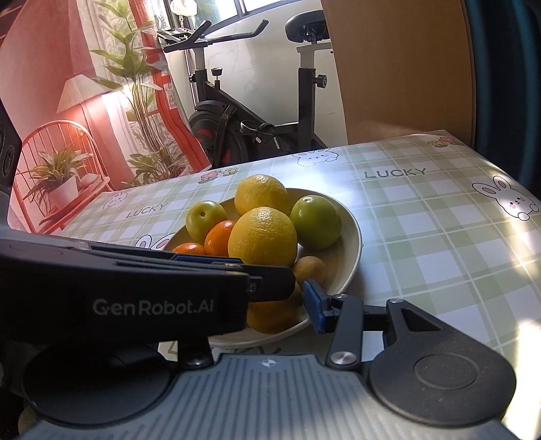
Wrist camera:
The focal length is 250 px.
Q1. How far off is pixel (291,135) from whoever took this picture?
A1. 102.5 centimetres

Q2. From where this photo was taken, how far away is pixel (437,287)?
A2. 15.8 centimetres

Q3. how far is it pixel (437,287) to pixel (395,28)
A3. 48.2 centimetres

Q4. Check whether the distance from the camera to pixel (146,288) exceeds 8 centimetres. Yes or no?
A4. No

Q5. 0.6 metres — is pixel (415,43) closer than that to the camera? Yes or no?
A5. Yes

